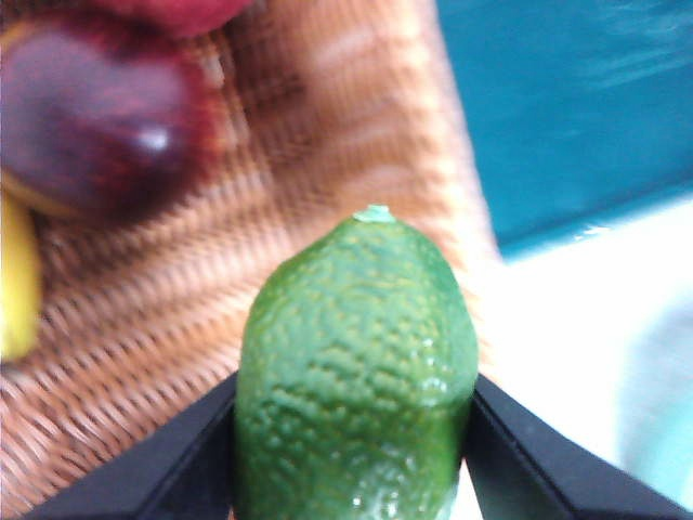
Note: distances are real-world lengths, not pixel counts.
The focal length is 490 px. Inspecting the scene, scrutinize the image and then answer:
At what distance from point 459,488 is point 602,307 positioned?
0.198 metres

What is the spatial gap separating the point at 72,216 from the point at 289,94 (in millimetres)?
91

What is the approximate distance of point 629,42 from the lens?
23.8cm

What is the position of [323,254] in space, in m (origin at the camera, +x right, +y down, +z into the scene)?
(-0.006, -0.001, 0.096)

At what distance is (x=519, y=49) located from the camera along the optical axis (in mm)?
225

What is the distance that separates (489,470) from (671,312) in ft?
0.767

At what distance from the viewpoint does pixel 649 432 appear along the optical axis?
11.24 inches

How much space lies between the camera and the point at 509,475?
8.6 centimetres

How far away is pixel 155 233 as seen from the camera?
19.2 centimetres

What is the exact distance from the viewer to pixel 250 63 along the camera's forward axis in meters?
0.191

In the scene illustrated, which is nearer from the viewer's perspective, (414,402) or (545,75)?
(414,402)

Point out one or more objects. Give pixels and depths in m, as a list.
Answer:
- basket weave (325,141): 0.189 m
- avocado (357,368): 0.081 m

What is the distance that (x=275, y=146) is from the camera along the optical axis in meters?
0.199

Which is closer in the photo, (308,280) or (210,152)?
(308,280)

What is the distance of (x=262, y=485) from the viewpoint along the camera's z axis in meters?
0.085

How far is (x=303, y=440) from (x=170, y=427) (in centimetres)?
2.7

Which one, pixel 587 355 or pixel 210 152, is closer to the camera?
pixel 210 152

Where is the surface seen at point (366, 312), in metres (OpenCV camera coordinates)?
(0.002, 0.009, 0.085)
